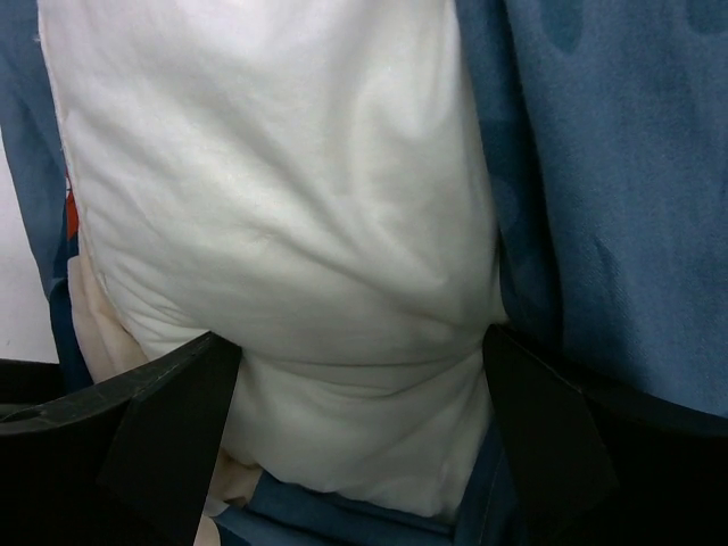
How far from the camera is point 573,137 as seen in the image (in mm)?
83

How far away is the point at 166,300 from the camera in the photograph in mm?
126

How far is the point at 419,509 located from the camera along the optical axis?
15.8 centimetres

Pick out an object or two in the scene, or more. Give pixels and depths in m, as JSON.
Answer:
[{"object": "plump pillow", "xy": [286, 205], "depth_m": 0.107}, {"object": "pillowcase", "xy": [614, 171], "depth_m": 0.085}]

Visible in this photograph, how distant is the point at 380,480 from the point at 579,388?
0.092 meters

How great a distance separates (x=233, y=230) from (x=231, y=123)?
0.025 m

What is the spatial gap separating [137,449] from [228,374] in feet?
0.173

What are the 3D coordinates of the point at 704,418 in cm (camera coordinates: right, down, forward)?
(5.3, 2.3, 6.9)

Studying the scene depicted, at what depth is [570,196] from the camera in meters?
0.087

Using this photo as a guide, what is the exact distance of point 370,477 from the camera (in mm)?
153

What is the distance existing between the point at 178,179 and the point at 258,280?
32 mm

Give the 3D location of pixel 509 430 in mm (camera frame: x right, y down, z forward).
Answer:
(40, 43, 120)

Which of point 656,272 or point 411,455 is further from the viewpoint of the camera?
point 411,455

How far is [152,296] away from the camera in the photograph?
0.127 meters

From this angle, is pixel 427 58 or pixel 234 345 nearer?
pixel 427 58

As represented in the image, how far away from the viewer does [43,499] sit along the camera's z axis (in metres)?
0.062

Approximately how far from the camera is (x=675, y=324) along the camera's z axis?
9.4 cm
